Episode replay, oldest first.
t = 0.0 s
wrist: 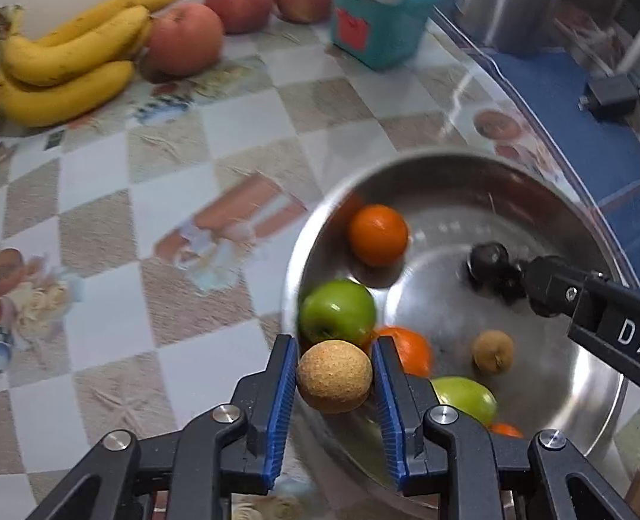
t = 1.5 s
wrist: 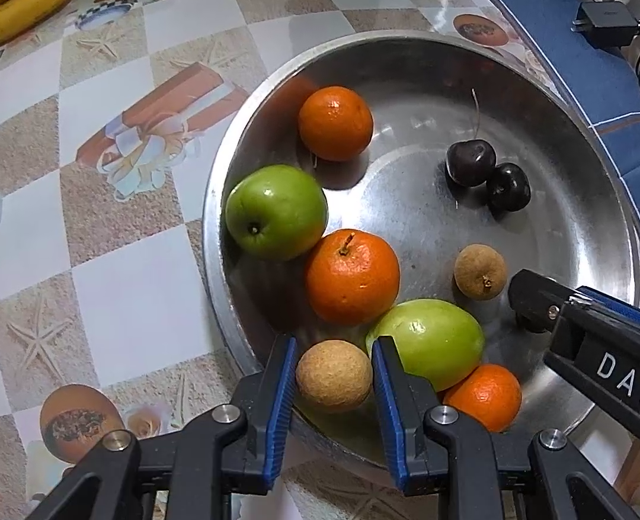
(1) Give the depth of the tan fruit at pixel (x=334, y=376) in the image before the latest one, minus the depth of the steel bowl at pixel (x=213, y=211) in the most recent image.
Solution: -0.026 m
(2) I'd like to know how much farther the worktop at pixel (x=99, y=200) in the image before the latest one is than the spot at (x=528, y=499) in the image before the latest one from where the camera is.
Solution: around 0.179 m
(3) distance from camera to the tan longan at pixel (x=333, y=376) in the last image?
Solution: around 0.109 m
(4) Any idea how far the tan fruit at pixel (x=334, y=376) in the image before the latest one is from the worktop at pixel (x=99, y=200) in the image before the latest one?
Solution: around 0.226 m
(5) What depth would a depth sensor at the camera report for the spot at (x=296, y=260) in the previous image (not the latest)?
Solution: around 0.192 m
